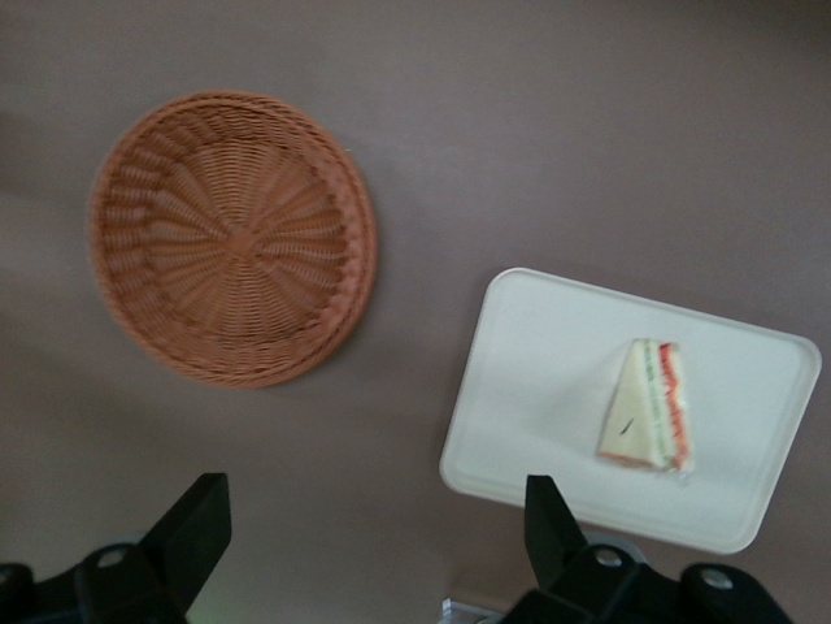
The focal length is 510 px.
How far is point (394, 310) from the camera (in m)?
0.559
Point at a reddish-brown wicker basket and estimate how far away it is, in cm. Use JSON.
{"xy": [235, 234], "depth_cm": 53.6}
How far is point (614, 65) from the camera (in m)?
0.512
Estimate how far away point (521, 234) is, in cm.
54.2
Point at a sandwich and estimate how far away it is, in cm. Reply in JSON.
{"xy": [649, 407], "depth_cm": 56.5}
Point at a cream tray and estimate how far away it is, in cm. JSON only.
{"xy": [545, 377], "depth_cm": 56.4}
